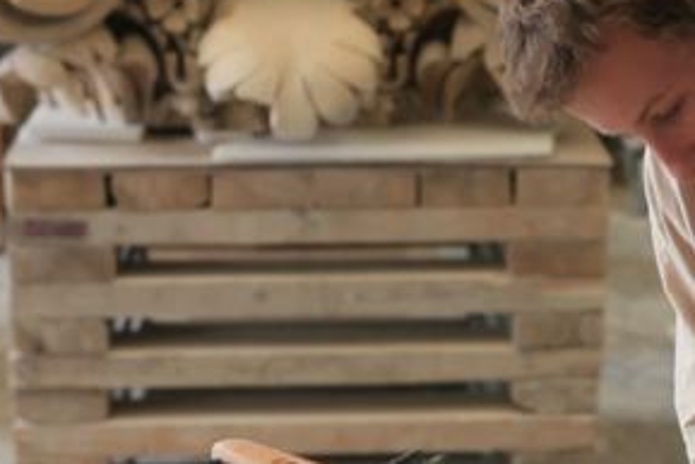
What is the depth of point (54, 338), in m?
3.523
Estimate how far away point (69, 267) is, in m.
3.494
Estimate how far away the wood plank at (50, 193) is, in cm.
346.7
